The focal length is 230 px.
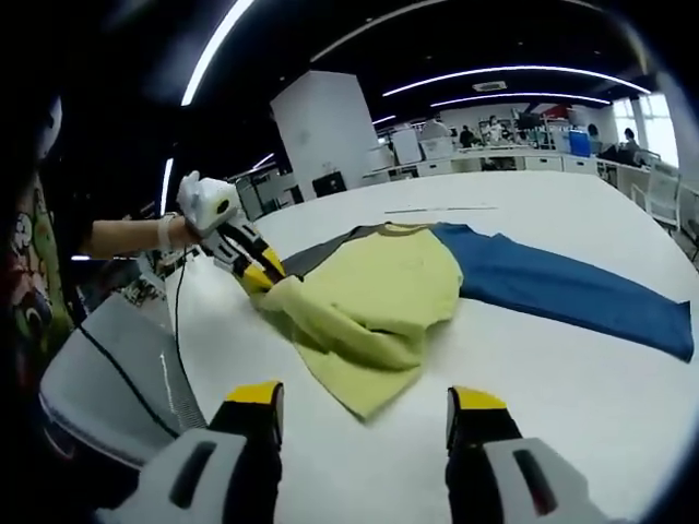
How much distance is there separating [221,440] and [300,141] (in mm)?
3510

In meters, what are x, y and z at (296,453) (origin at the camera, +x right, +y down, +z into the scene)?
(-0.046, 0.121, 0.122)

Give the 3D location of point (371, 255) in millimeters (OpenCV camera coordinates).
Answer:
(15, -37, 363)

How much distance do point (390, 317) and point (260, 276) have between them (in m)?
0.208

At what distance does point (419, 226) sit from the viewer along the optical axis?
1.360 feet

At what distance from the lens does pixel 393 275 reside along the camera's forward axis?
289 mm

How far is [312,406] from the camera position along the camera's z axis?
0.515 feet

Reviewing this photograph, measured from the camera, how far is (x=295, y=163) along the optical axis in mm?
3033

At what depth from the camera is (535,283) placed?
0.624ft

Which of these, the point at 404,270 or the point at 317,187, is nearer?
the point at 404,270

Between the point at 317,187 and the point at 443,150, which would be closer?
the point at 443,150

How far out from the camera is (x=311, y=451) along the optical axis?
12.2cm

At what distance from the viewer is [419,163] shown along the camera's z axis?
214.9 centimetres

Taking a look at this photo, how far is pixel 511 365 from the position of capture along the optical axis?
0.133 meters

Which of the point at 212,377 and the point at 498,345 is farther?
the point at 212,377

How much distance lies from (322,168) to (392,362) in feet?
10.357

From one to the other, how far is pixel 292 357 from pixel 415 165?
2442 millimetres
